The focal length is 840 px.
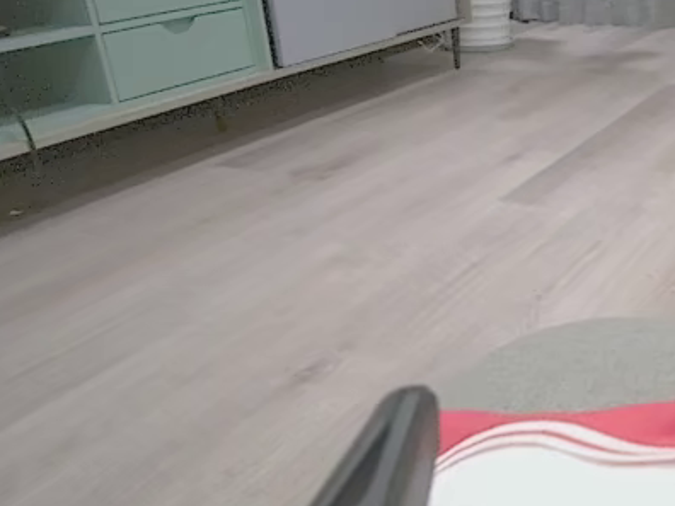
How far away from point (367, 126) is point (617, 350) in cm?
196.3

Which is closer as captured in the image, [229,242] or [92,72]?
[229,242]

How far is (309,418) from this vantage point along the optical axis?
1036mm

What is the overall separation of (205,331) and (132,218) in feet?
1.864

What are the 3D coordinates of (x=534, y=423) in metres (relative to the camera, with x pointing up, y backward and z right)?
(-0.053, -0.254, 0.060)

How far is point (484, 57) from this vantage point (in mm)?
3137

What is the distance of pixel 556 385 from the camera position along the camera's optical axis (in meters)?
0.361

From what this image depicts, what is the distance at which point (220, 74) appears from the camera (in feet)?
6.925

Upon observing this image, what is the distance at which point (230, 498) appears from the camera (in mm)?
922

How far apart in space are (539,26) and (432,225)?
94.60 inches

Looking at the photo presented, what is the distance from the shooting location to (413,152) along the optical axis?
203.2cm

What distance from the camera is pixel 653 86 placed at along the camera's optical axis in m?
2.489

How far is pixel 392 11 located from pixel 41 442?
72.17 inches

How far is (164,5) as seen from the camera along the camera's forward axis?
196.9cm

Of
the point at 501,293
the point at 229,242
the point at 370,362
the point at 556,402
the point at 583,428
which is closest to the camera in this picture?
the point at 583,428

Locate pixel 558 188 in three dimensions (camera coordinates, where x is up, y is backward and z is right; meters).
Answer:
(0.139, -1.699, 0.444)

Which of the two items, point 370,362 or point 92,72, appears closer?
point 370,362

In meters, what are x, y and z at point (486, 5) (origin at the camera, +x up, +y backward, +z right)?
(0.905, -3.135, 0.540)

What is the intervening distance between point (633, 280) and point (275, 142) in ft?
3.929

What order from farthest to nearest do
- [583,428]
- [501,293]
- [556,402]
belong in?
[501,293] → [556,402] → [583,428]

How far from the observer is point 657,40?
321.6 cm

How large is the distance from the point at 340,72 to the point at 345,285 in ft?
5.660
